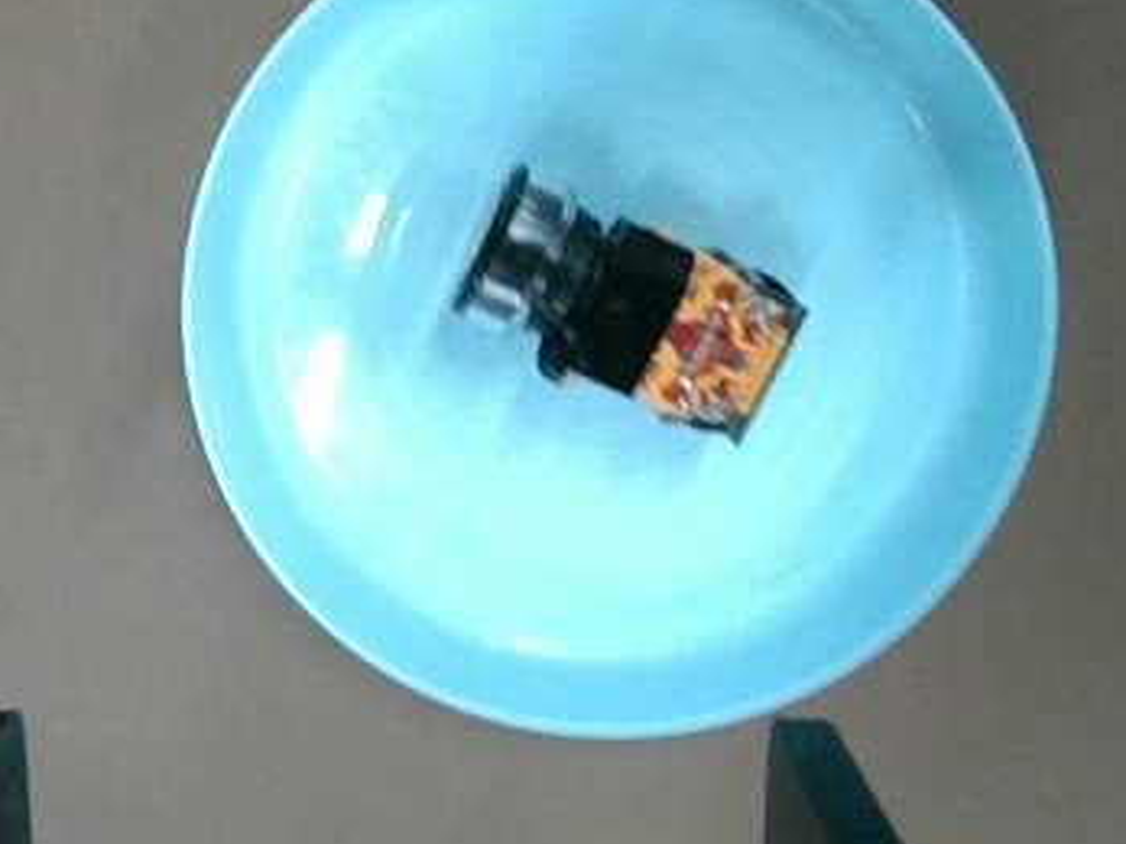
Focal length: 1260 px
Give your best guess for how wide the light blue plate located at 575,566 is.
Answer:
18.3 cm.
